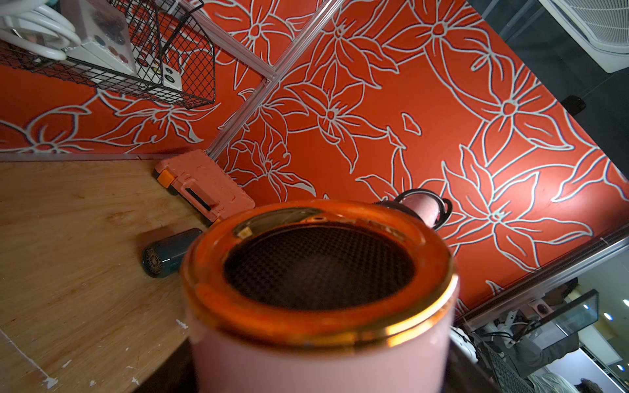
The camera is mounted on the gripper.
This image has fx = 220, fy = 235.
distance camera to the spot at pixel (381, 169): 72.6 cm
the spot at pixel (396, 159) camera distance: 70.7 cm
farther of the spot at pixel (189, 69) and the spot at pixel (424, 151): the spot at pixel (424, 151)
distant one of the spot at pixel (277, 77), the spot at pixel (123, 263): the spot at pixel (277, 77)
